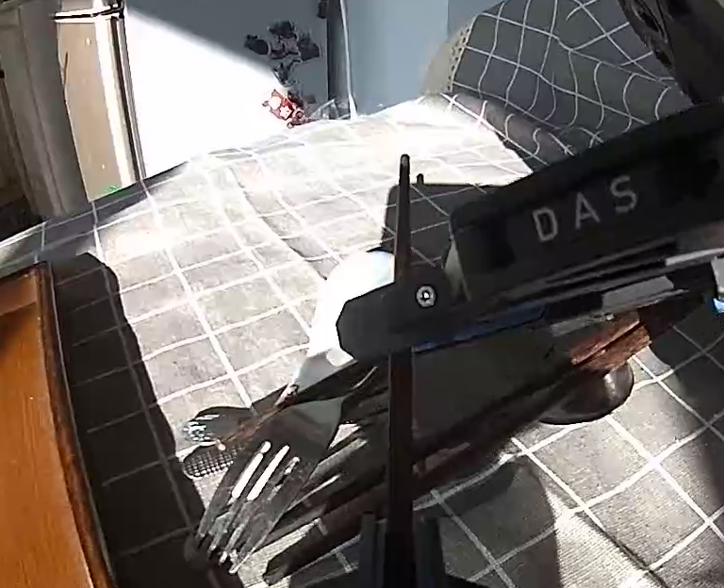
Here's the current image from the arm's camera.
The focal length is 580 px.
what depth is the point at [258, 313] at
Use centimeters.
About 28.2 cm.

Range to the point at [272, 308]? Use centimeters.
About 28.4 cm.

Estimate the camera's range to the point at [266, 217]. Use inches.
About 14.2 in.

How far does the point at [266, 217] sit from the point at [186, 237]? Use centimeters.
About 5.3 cm.

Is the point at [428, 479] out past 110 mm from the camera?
Yes.

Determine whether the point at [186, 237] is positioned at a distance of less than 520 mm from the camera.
Yes.

